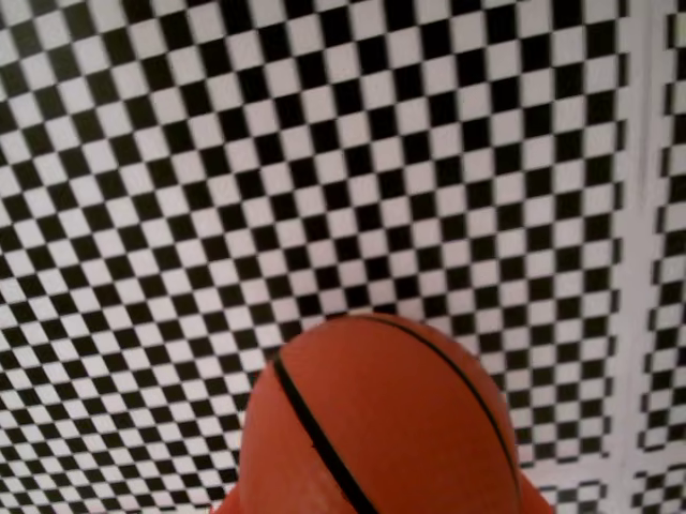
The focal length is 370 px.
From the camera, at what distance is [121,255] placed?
97 millimetres

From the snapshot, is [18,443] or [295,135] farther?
[18,443]

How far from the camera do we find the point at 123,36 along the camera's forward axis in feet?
0.26

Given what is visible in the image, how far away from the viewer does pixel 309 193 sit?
0.09 m

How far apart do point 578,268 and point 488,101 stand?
0.159 feet

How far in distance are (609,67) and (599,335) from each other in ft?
0.22

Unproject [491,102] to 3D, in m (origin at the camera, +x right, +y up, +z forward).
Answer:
(0.033, 0.035, 0.081)

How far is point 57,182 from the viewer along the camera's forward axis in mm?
90

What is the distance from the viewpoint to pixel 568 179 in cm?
8.7

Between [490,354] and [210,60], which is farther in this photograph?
[490,354]

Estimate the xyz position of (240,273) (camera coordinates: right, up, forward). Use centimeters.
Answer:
(-2.6, -0.3, 9.8)

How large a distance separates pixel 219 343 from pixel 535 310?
88 mm

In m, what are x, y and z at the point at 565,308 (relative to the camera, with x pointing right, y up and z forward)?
(0.060, -0.013, 0.100)

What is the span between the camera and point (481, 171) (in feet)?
0.28

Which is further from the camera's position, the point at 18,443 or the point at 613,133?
the point at 18,443

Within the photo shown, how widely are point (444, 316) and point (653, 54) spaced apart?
0.07m

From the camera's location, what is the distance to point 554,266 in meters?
0.10

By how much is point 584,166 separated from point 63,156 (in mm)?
121

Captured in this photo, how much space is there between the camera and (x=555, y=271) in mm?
96

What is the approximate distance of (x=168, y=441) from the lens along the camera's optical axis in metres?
0.12

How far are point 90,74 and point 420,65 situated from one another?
71 millimetres
